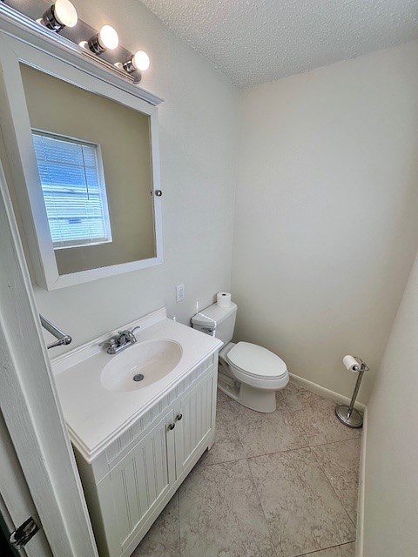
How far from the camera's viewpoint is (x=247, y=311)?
2141 millimetres

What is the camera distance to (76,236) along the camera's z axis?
978 mm

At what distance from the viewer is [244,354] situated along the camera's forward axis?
1775 mm

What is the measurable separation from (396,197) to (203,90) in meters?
1.35

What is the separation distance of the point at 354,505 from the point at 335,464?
202mm

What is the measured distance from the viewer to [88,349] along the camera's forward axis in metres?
1.09

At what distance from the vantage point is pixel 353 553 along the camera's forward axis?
1.05 m

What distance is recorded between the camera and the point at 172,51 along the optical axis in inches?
46.9

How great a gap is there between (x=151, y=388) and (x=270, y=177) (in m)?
1.64

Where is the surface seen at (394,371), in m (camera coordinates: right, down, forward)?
(0.97, 0.48, 1.18)

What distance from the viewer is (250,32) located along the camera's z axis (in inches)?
45.9

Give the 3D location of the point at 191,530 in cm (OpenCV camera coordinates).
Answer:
(-9, 122, 110)

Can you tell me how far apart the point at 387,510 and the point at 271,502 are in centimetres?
60

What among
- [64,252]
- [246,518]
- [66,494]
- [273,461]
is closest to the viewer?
[66,494]

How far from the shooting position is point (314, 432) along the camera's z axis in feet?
5.29

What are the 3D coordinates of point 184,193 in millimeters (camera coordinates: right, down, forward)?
(-157, -537, 1431)

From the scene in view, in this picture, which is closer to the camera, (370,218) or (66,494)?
(66,494)

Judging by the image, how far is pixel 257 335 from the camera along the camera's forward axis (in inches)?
84.5

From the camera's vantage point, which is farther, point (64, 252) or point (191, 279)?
point (191, 279)

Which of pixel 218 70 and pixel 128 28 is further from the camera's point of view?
pixel 218 70

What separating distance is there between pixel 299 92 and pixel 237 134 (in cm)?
48

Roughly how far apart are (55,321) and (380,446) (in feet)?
5.34

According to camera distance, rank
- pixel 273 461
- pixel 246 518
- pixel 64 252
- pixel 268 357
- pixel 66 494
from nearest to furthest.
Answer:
pixel 66 494, pixel 64 252, pixel 246 518, pixel 273 461, pixel 268 357
